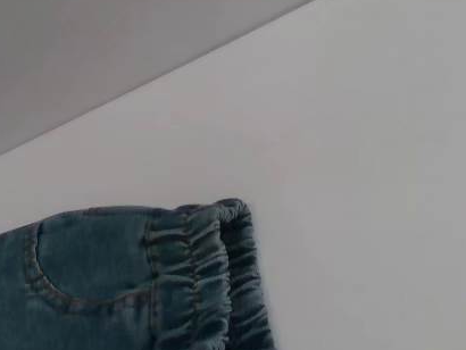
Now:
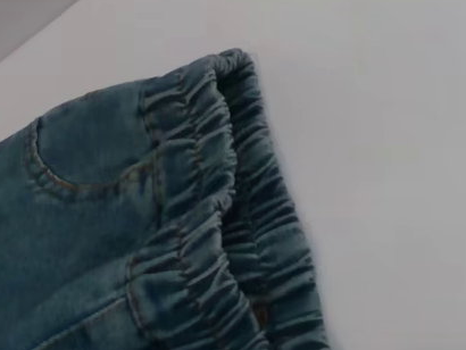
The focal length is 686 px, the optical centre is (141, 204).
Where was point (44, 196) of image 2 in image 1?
[38, 302]
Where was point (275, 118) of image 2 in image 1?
[266, 269]
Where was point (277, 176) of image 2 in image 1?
[266, 328]
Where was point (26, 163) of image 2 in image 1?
[24, 266]
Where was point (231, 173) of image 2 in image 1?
[225, 320]
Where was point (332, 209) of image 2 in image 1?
out of view
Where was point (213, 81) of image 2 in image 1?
[217, 230]
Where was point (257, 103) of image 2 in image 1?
[252, 254]
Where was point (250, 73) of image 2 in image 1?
[248, 223]
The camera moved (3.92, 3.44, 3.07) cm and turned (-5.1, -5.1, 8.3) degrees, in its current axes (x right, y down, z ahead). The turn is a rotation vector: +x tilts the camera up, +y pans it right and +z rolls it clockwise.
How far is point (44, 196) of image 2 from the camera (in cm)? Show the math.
In image 1: (38, 302)
Lens distortion: small
Corrected for the turn = (38, 302) rotated by (5.1, 5.1, -8.3) degrees = (111, 249)
Shift in x = 111 − 44 = 67 px
Pixels from centre = 111 − 141 = -30 px
Depth = (focal length × move right − pixels from centre × move ahead) ÷ shift = (686 × 3.92 − (-30) × 3.07) ÷ 67 = (2689.12 − (-92.1)) ÷ 67 = 2781.22 ÷ 67 = 41.5 cm
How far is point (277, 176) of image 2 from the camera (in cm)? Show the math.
In image 1: (266, 328)
Lens distortion: small
Corrected for the turn = (266, 328) rotated by (5.1, 5.1, -8.3) degrees = (341, 244)
Shift in y = 244 − 176 = 68 px
Pixels from centre = 244 − 204 = 40 px
Depth = (focal length × move down − pixels from centre × move ahead) ÷ shift = (686 × 3.44 − 40 × 3.07) ÷ 68 = (2359.84 − 122.8) ÷ 68 = 2237.04 ÷ 68 = 32.9 cm
